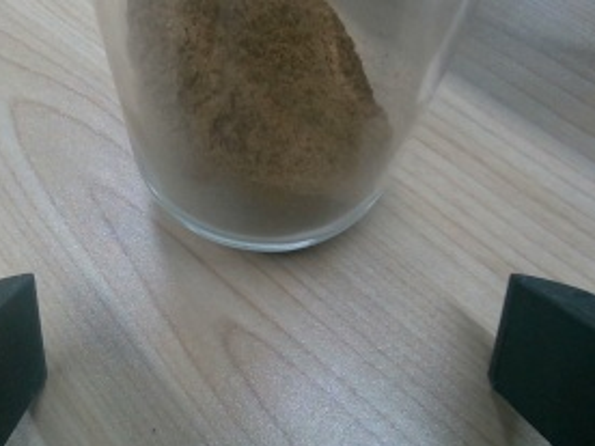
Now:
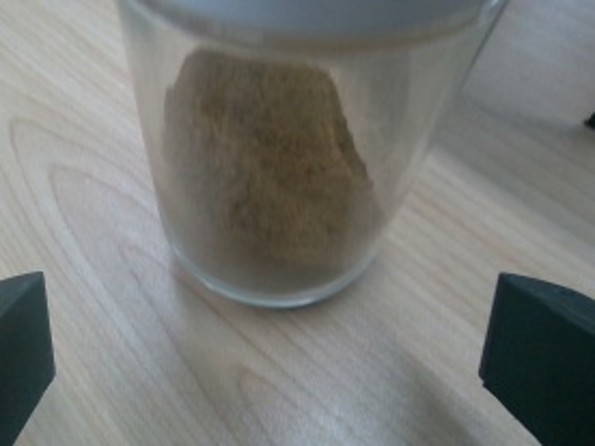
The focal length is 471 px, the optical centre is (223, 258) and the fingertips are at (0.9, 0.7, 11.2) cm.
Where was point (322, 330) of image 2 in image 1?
[321, 279]
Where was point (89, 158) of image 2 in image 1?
[56, 91]
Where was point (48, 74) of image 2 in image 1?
out of view
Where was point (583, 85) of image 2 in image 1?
out of view
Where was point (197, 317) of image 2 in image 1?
[177, 266]
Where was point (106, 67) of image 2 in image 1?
out of view
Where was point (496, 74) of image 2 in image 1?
out of view
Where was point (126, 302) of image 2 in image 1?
[96, 250]
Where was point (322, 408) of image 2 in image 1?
[321, 367]
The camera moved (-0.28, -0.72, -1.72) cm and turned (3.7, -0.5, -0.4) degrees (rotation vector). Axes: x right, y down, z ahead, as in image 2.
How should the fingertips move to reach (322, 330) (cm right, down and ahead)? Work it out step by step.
Match in image 1: (321, 279)
Lens distortion: small
Without the rotation = (321, 279) rotated by (-3.7, 0.5, 0.4) degrees = (326, 310)
Disparity in y = 310 - 330 = -20 px
Pixels from centre = 310 - 258 = 52 px
Depth = (focal length · move down - pixels from centre · move ahead) / disparity = (471 · (-0.72) - 52 · (-1.72)) / (-20) = (-339.12 - (-89.44)) / (-20) = -249.68 / (-20) = 12.5 cm
Right of the camera = (x - centre x) · depth / focal length = (322 - 223) · 12.5 / 471 = 2.6 cm
Down from the camera = (y - centre y) · depth / focal length = (330 - 258) · 12.5 / 471 = 1.9 cm
Offset = (right, down, depth) - fingertips = (2.6, 1.9, 12.5) - (0.9, 0.7, 11.2) = (1.7, 1.2, 1.3) cm
Would closing now pinch that exact spot? maybe
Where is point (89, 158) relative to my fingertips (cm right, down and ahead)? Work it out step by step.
Match in image 1: (56, 91)
Lens distortion: small
Without the rotation = (56, 91) rotated by (-3.7, 0.5, 0.4) degrees = (65, 124)
Disparity in y = 124 - 158 = -34 px
Pixels from centre = 124 - 258 = -134 px
Depth = (focal length · move down - pixels from centre · move ahead) / disparity = (471 · (-0.72) - (-134) · (-1.72)) / (-34) = (-339.12 - 230.48) / (-34) = -569.6 / (-34) = 16.8 cm
Right of the camera = (x - centre x) · depth / focal length = (89 - 223) · 16.8 / 471 = -4.8 cm
Down from the camera = (y - centre y) · depth / focal length = (158 - 258) · 16.8 / 471 = -3.6 cm
Offset = (right, down, depth) - fingertips = (-4.8, -3.6, 16.8) - (0.9, 0.7, 11.2) = (-5.7, -4.3, 5.6) cm
Would closing now pinch that exact spot? no
